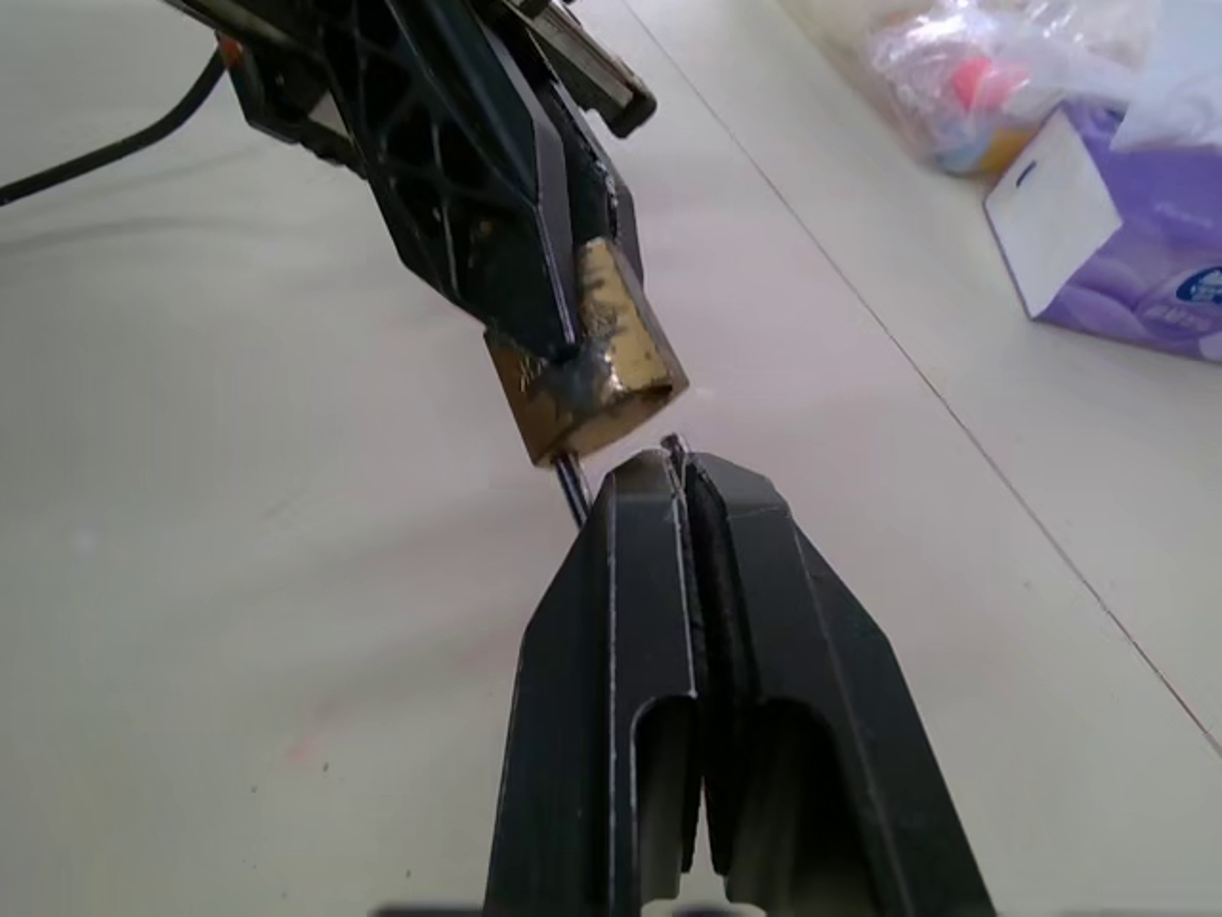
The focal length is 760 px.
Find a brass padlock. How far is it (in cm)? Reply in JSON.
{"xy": [575, 405], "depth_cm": 10.3}
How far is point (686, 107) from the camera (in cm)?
39.8
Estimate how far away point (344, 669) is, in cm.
17.5
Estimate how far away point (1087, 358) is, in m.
0.315
